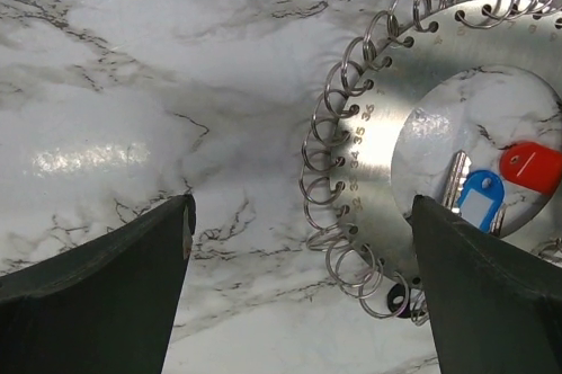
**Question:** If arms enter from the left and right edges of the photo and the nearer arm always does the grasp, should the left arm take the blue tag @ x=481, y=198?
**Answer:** no

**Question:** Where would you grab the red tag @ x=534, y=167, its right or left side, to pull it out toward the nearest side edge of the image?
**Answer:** right

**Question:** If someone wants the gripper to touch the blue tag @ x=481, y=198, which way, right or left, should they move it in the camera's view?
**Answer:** right

